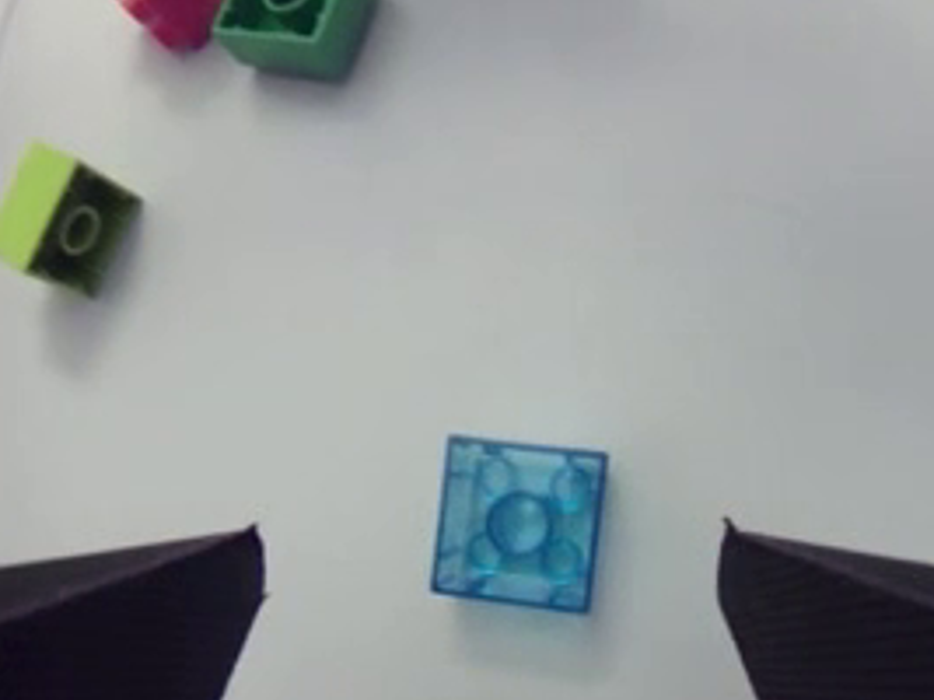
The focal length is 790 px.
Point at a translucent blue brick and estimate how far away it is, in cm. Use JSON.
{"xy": [526, 491], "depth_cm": 16.1}
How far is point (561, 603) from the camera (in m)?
0.155
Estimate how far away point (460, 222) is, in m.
0.185
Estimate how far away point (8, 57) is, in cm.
22.4
